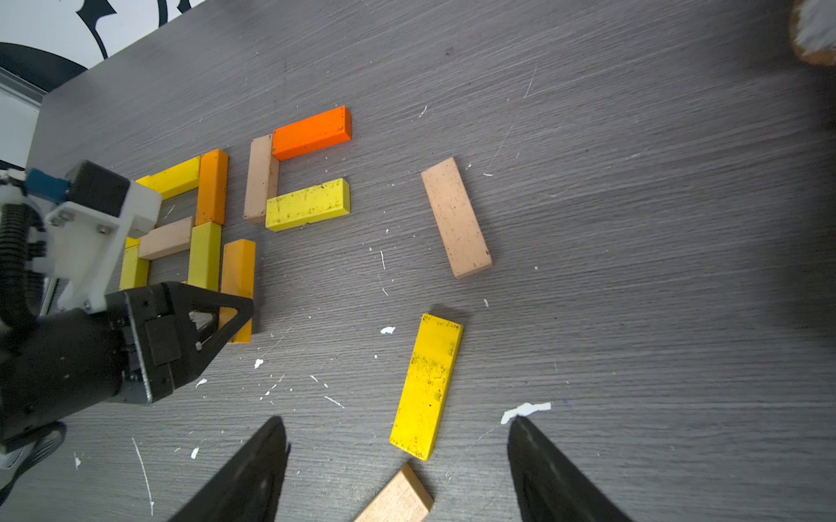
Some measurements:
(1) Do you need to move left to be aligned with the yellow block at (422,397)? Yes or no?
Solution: No.
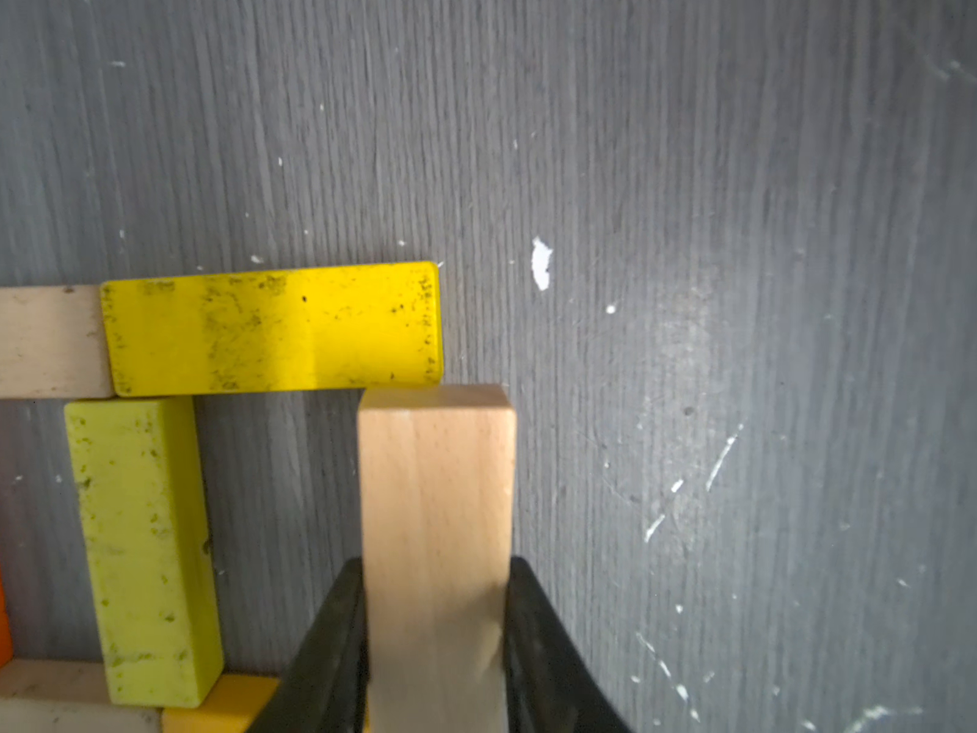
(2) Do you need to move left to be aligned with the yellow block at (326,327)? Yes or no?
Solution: Yes.
